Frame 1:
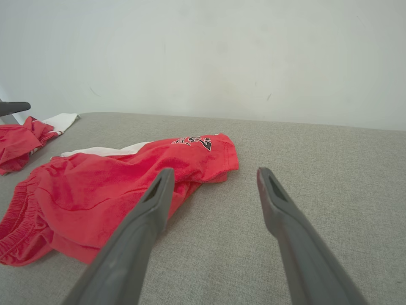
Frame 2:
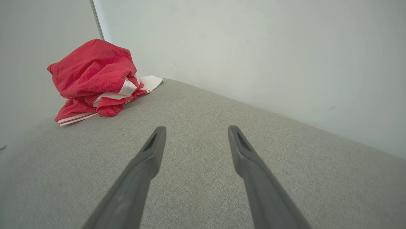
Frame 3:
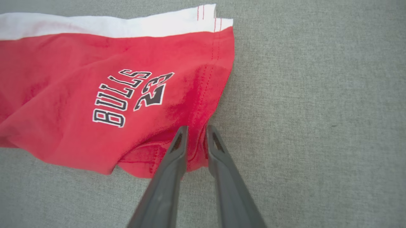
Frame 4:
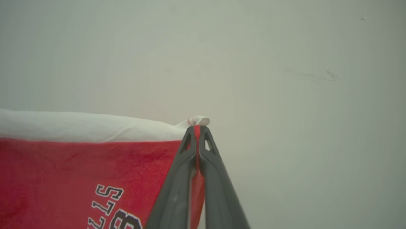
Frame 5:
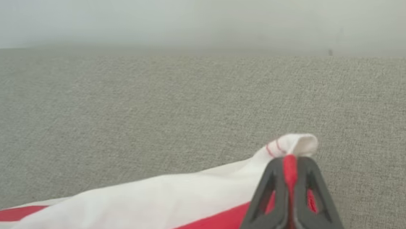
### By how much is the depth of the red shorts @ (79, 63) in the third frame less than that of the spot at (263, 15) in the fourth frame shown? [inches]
6.6

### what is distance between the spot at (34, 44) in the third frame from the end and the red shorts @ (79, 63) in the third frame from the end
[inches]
2.9

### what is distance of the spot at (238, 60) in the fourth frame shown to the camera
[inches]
12.1

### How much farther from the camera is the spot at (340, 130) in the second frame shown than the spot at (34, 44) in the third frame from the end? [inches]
9.9

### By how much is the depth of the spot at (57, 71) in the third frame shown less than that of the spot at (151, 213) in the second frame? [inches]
1.7

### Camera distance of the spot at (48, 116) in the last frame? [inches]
14.3

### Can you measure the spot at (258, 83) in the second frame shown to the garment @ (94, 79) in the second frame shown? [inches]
16.9

